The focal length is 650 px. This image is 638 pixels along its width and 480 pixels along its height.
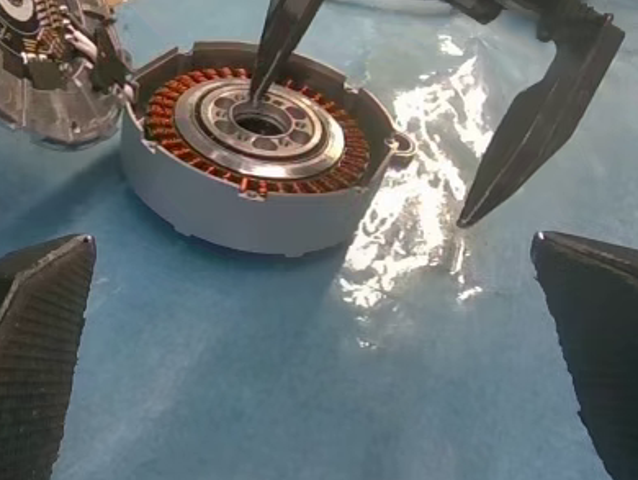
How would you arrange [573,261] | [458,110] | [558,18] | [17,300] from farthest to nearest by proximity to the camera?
1. [458,110]
2. [558,18]
3. [573,261]
4. [17,300]

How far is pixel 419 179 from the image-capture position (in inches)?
10.49

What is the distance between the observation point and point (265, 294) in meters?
0.194

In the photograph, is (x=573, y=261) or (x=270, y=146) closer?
(x=573, y=261)

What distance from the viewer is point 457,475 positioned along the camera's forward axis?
0.165 m

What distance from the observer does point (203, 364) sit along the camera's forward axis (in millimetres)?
168

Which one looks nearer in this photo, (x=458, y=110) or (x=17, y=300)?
(x=17, y=300)

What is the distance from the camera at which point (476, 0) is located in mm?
207

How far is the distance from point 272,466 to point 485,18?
152 mm

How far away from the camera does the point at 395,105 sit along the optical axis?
12.21 inches

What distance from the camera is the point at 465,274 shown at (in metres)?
0.226

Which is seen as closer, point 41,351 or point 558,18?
point 41,351

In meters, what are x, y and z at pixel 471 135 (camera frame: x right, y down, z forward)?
(0.071, -0.049, 0.308)

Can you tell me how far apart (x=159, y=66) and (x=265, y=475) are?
0.142m

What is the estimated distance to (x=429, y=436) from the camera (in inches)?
6.76

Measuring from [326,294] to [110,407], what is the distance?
0.076 meters

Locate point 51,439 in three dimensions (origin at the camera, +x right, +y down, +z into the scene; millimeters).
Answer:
(-34, 26, 80)

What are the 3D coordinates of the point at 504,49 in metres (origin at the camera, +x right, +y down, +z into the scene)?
(0.115, -0.118, 0.407)

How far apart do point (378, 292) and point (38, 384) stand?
0.143m

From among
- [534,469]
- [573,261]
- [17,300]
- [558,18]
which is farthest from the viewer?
[558,18]

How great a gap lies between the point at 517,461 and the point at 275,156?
10.9 cm

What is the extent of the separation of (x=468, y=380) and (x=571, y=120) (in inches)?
3.24

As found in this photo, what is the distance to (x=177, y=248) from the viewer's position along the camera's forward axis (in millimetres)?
197
